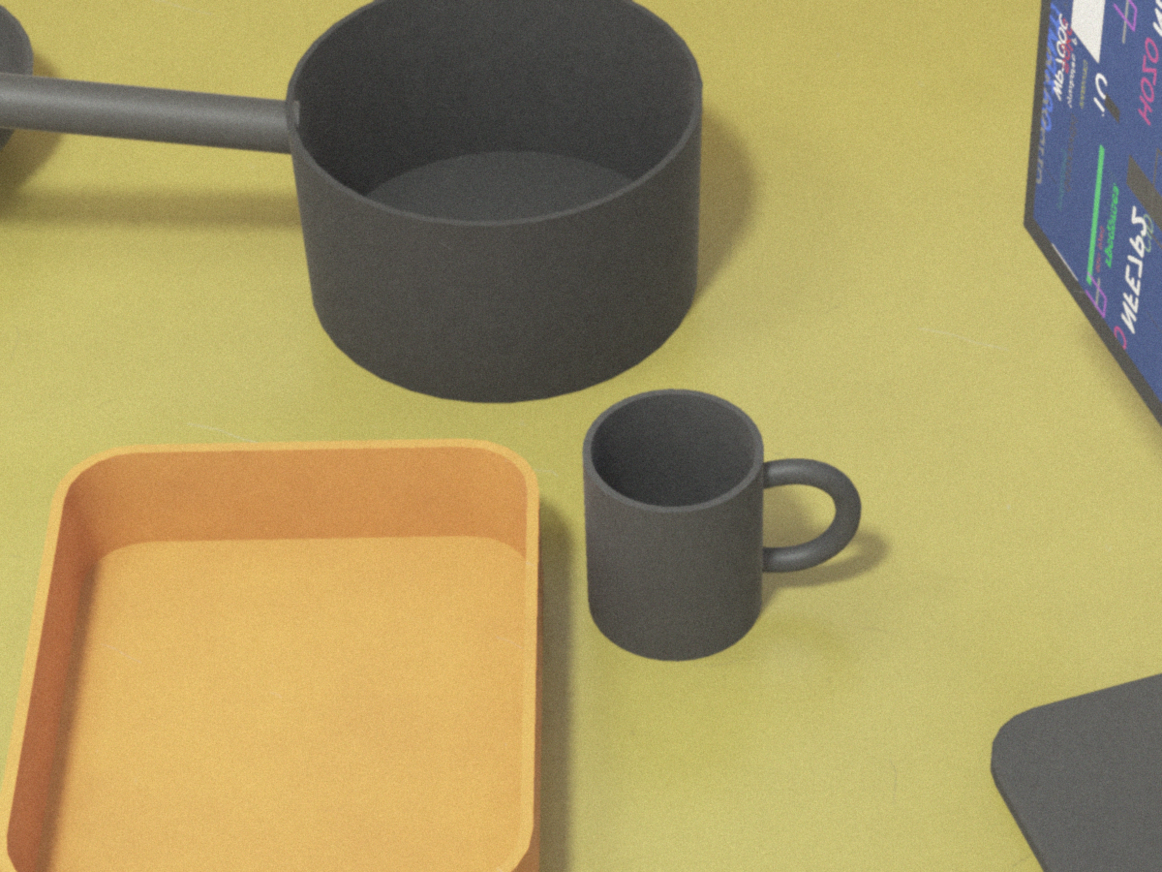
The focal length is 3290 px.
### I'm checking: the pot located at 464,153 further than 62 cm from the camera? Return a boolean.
true

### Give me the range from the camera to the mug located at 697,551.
It's 119 cm away.

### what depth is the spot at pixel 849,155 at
145 cm or so.

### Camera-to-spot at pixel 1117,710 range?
The depth is 119 cm.

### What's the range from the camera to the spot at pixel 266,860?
About 116 cm from the camera.

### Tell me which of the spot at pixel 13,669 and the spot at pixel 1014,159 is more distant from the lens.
The more distant is the spot at pixel 1014,159.

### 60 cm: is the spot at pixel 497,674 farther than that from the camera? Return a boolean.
true

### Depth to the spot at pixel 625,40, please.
The spot at pixel 625,40 sits about 139 cm away.

